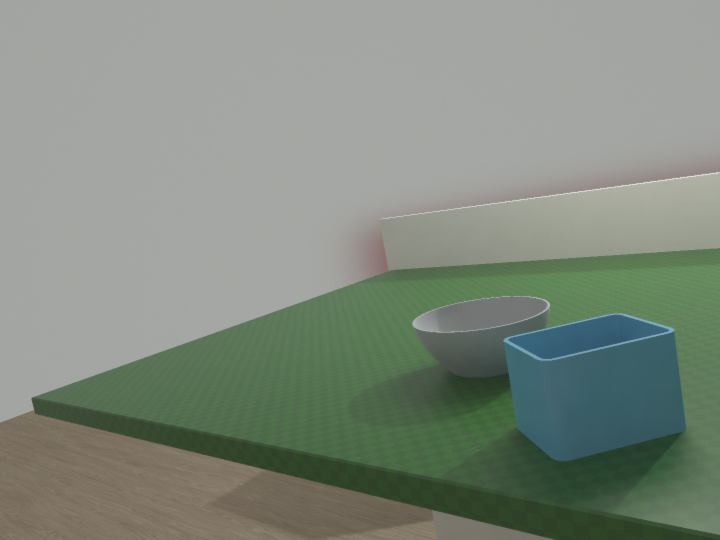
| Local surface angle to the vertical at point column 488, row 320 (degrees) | 28° |
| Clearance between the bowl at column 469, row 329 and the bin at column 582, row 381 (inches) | 4.2in |
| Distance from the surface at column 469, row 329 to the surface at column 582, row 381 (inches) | 13.6in |
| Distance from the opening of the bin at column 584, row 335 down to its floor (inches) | 3.1in |
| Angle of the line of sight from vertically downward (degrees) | 83° |
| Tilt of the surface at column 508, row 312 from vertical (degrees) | 22° |
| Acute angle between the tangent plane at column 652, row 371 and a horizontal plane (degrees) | 90° |
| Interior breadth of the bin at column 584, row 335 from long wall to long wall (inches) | 3.2in |
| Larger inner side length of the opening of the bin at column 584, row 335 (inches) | 4.3in |
